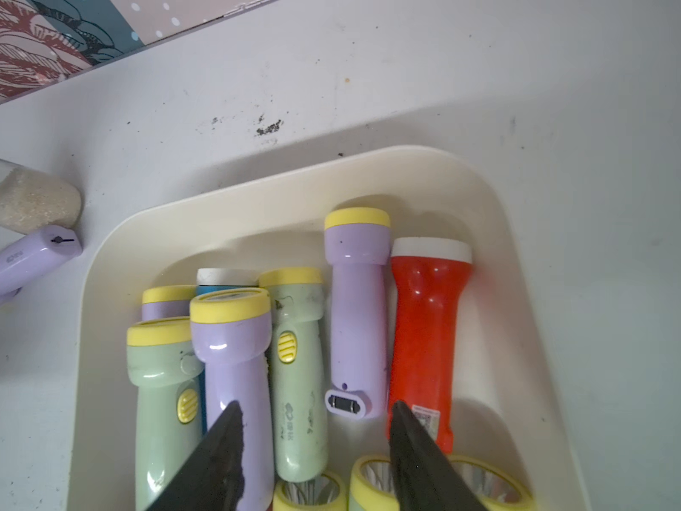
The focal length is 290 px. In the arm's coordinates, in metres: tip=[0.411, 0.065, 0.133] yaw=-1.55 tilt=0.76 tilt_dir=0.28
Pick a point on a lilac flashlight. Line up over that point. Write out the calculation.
Lilac flashlight: at (357, 318)
Going straight down, the gripper lands at: (351, 380)
Error right in the picture ≈ 0.005 m
Error up in the picture ≈ 0.034 m
Picture right, in the arm's axes = (cos(yaw), sin(yaw)) = (cos(-1.55), sin(-1.55)) = (0.021, -1.000)
Picture up, in the arm's axes = (-sin(yaw), cos(yaw)) = (1.000, 0.021)
Move = error right × picture right + error up × picture up = 0.005 × (0.021, -1.000) + 0.034 × (1.000, 0.021) = (0.034, -0.004) m
Target = tip + move = (0.411, 0.065) + (0.034, -0.004) = (0.445, 0.061) m
Length of the move = √(0.034² + (-0.004)²) = 0.034 m
Lined up already (within 0.02 m)? 0.034 ≥ 0.02, so no
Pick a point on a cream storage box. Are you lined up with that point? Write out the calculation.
Cream storage box: at (286, 212)
Going straight down, the gripper lands at: (351, 380)
Error right in the picture ≈ -0.043 m
Error up in the picture ≈ 0.104 m
Picture right, in the arm's axes = (cos(yaw), sin(yaw)) = (cos(-1.55), sin(-1.55)) = (0.021, -1.000)
Picture up, in the arm's axes = (-sin(yaw), cos(yaw)) = (1.000, 0.021)
Move = error right × picture right + error up × picture up = -0.043 × (0.021, -1.000) + 0.104 × (1.000, 0.021) = (0.103, 0.045) m
Target = tip + move = (0.411, 0.065) + (0.103, 0.045) = (0.514, 0.110) m
Length of the move = √(0.103² + 0.045²) = 0.112 m
Lined up (within 0.02 m)? 0.112 ≥ 0.02, so no
